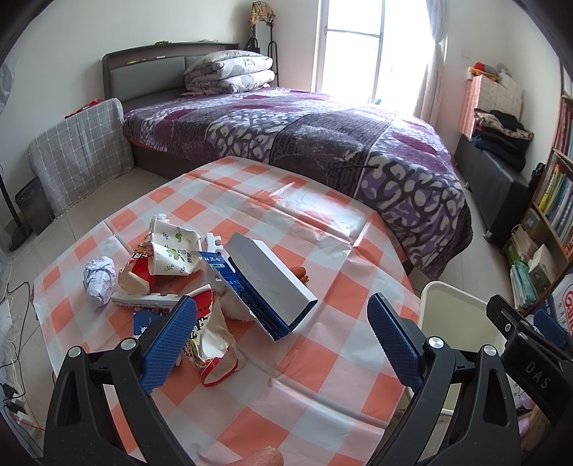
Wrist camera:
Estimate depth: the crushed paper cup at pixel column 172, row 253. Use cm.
28.5 centimetres
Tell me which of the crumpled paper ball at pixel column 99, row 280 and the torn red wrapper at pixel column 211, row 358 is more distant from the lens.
the crumpled paper ball
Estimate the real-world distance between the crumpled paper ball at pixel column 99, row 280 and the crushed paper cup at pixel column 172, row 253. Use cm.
13.3 centimetres
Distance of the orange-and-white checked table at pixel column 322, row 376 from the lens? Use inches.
8.5 inches
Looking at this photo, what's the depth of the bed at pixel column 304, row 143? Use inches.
21.8 inches
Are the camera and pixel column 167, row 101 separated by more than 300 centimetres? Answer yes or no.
no
